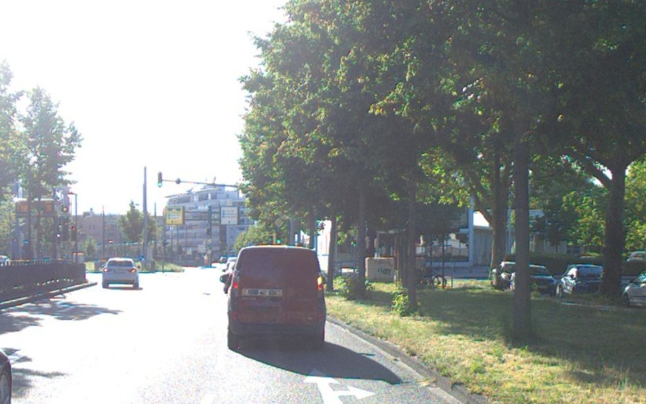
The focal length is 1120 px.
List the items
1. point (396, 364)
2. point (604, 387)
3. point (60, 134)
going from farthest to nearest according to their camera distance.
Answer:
point (60, 134) > point (396, 364) > point (604, 387)

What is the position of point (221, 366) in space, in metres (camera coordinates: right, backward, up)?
(-1.59, -17.36, -2.43)

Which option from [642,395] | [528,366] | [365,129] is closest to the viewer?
[642,395]

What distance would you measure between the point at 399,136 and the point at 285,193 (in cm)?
2041

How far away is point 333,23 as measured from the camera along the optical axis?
59.8ft

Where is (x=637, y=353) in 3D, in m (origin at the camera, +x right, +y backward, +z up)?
(4.83, -17.13, -2.22)

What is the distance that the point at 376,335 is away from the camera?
74.7 ft

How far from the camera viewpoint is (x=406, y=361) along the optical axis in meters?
18.4

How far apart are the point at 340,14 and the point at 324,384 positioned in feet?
20.3

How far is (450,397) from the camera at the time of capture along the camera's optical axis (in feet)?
46.4

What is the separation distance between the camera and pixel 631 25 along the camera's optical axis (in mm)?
16902

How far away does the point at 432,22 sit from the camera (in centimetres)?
1787

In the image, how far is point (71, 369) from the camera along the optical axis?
638 inches

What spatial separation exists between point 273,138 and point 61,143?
9105mm

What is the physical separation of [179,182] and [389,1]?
48.9 m

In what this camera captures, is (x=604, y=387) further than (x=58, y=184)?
No

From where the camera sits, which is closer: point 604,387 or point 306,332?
point 604,387

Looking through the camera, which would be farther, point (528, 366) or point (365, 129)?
point (365, 129)

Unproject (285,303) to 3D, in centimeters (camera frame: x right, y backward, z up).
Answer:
(-65, -1913, -164)

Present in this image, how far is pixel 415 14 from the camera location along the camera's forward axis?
1815cm

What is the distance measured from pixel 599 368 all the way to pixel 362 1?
7050mm

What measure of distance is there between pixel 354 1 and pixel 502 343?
6.06 m

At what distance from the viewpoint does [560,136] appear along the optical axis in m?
18.1
